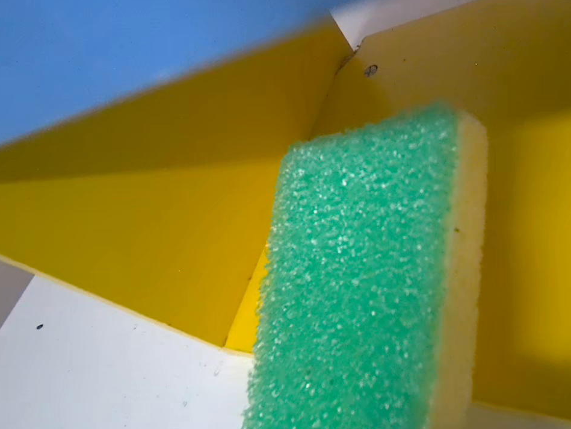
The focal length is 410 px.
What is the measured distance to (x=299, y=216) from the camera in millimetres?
136

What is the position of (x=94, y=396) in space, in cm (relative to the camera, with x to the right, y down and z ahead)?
(-10.9, 10.4, 28.1)

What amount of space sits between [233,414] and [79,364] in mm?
160

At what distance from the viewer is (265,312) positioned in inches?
5.40

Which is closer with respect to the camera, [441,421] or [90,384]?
[441,421]

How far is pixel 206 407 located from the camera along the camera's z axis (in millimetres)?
210

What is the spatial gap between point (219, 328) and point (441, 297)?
137 millimetres

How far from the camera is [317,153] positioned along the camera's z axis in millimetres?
137

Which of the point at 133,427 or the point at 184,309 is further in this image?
the point at 133,427

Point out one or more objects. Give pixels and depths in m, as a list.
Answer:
- green sponge (354, 333): 0.107 m

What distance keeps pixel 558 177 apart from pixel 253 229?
147mm

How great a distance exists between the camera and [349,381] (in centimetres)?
10.4

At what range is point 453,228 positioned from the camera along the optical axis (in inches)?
3.75

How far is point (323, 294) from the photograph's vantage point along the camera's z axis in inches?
4.70

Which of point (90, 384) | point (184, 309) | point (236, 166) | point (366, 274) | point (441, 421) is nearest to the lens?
point (441, 421)

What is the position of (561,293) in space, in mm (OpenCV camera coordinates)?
(87, 23, 110)

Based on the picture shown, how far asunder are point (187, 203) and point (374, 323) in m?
0.119

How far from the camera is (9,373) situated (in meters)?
0.373
